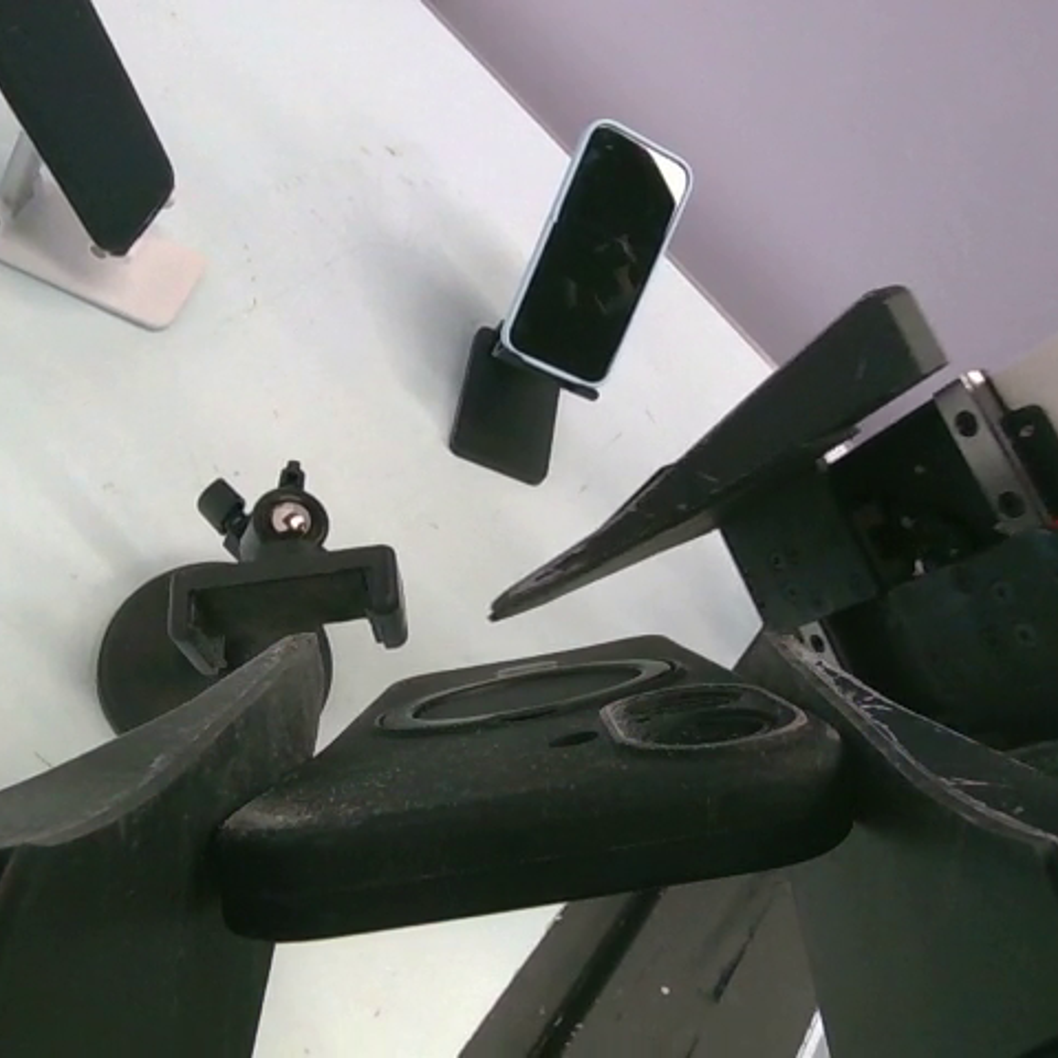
Question: real length of the white-edged phone in mm? Roughly is fine.
Answer: 149 millimeters

Question: Hey, how wide's the white-edged phone in mm? Roughly is fine.
Answer: 70 millimeters

Question: For my depth test, please say which of the white-edged phone and the empty stand at (x=278, y=607) is the farther object.
Answer: the white-edged phone

Question: distance from camera to the black wedge stand at (x=510, y=411) in mm? Roughly is fine.
Answer: 602 millimeters

